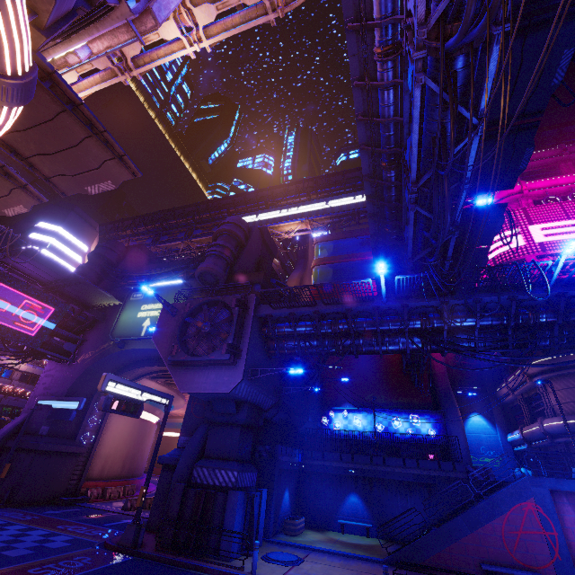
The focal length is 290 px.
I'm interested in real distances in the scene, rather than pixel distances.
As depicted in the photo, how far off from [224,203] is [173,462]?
46.9m

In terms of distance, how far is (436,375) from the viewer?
3288 cm

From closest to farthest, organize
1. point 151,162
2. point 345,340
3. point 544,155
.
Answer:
1. point 345,340
2. point 544,155
3. point 151,162

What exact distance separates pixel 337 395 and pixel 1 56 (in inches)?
1379

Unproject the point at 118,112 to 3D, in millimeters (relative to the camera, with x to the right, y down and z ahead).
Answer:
(-41124, -42433, 69812)

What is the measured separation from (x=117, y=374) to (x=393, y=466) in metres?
26.7

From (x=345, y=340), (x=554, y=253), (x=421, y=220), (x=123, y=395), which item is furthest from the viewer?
(x=554, y=253)

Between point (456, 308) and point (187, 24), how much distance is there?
21.6 metres

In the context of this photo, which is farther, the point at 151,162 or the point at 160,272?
the point at 151,162

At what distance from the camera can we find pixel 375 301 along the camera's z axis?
53.5ft

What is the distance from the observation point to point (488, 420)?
108ft

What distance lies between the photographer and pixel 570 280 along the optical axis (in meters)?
13.7

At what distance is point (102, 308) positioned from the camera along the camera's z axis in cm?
2980

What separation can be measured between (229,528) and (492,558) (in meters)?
13.2

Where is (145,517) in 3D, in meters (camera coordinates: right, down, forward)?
(-10.63, 17.31, 21.59)

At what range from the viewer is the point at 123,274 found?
97.6ft

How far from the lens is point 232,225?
28297 mm

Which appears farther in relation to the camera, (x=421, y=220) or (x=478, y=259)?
(x=478, y=259)

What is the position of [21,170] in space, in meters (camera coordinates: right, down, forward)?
(-61.15, -26.92, 66.00)

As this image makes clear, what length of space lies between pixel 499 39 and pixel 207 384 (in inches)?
707

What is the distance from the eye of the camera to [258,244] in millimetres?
31516

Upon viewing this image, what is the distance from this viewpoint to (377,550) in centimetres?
1770

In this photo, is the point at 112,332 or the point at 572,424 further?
the point at 112,332
